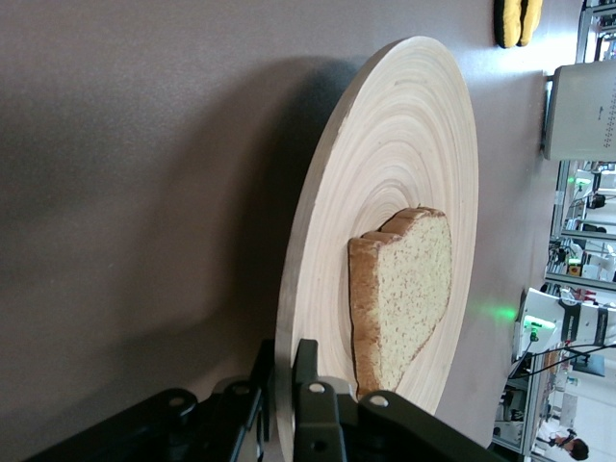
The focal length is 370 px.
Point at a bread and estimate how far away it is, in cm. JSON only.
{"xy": [398, 262], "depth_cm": 23.2}
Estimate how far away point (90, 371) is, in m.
0.129
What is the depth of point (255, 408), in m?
0.114
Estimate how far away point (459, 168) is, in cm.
31.9
